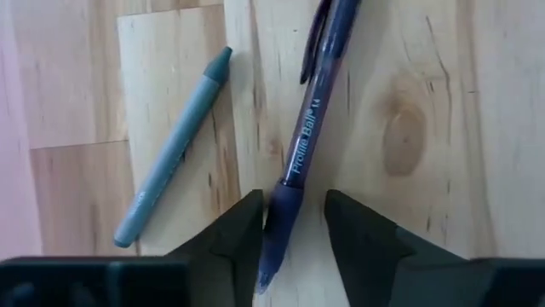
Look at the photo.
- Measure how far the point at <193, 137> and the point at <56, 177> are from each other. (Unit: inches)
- about 2.4 inches
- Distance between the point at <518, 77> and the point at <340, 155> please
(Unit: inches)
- about 2.7 inches
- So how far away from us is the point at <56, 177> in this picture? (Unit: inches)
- about 4.4 inches
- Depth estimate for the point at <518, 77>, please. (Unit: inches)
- about 3.8 inches
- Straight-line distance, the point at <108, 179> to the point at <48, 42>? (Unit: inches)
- about 2.3 inches
